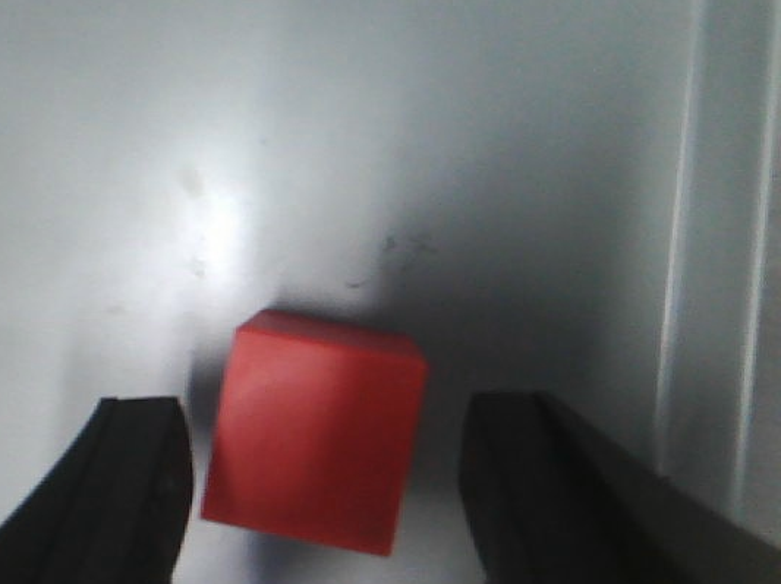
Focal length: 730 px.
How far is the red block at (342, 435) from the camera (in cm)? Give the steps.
Physical size ≈ 3.4 cm
Edges: (217, 410), (412, 449)
Size in pixels = √((412 - 217)² + (449 - 410)²) = 199 px
Distance from the camera = focal length · physical size / size in pixels = 730 · 3.4 / 199 = 12.5 cm
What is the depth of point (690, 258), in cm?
15.3
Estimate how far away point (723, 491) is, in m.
0.148
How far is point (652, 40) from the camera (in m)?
0.155
